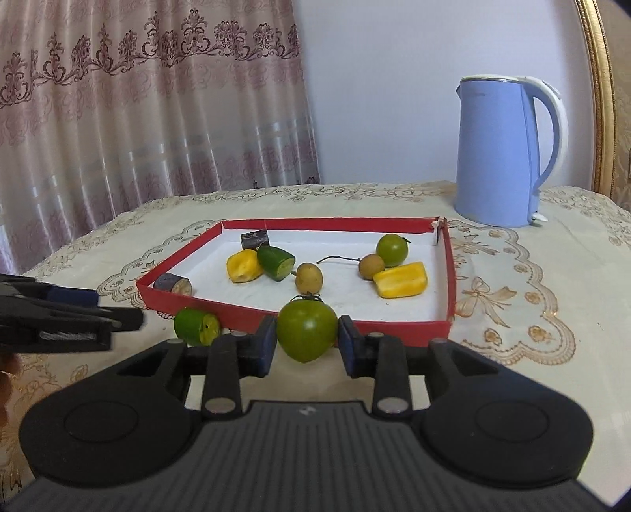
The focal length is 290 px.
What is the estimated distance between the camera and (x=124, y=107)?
85.4 centimetres

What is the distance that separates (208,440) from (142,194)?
1170mm

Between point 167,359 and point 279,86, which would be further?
point 279,86

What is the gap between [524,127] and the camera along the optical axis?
0.312 meters

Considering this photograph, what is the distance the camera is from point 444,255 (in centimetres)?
28.4

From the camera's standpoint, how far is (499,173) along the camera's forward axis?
35.5 cm

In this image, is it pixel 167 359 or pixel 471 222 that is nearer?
pixel 167 359

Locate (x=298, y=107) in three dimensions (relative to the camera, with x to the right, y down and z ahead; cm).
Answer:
(-4.0, -70.8, 134.5)

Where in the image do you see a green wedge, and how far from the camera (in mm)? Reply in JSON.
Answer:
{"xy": [275, 261], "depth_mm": 307}

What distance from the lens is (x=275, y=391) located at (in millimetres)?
189

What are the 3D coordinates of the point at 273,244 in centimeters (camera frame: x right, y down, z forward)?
(-4.7, -0.7, 41.5)

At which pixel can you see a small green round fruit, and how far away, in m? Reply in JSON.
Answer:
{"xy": [391, 250], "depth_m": 0.301}

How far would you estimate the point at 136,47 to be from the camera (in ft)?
2.513

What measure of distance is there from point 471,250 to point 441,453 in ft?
1.127

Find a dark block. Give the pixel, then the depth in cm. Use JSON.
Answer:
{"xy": [254, 238], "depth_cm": 35.9}

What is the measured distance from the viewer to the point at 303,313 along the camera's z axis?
0.136 meters

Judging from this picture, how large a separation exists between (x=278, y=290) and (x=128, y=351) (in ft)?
0.559

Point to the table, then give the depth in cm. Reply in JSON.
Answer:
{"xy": [532, 284], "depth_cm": 24.1}

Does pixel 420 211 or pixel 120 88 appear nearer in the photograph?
pixel 420 211

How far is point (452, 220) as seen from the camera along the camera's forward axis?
1.374 ft

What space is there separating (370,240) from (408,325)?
0.637 ft
